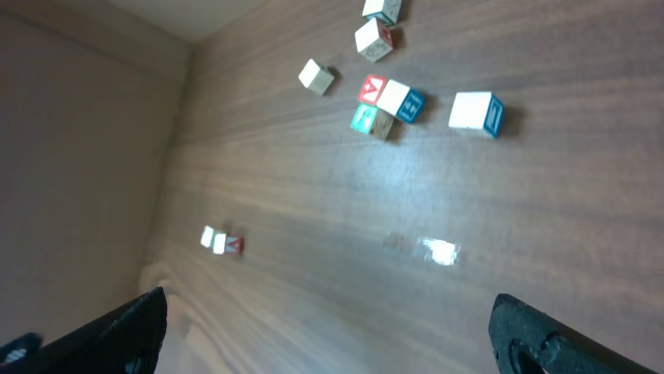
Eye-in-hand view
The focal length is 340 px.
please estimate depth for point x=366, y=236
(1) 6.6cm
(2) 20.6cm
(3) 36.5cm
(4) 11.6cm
3
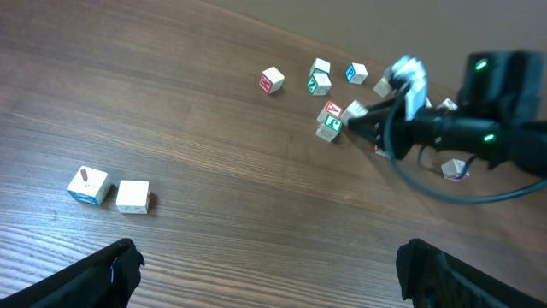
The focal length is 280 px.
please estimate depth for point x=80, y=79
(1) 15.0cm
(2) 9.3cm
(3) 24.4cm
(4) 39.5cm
4
